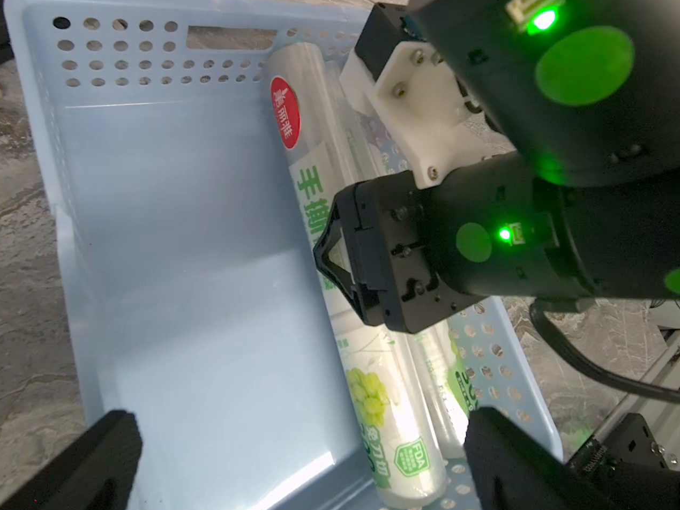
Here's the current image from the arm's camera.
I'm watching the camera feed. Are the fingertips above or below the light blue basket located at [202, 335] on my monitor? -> The fingertips appear below the light blue basket located at [202, 335] in the image.
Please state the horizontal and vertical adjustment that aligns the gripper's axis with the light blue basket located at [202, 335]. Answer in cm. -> The in-plane displacement from the gripper axis to the light blue basket located at [202, 335] amounts to 6.8 cm left and 7.9 cm down.
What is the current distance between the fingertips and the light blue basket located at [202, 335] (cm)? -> The fingertips are 16.1 cm from the light blue basket located at [202, 335].
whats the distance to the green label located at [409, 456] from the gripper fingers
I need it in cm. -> That's about 16.2 cm.
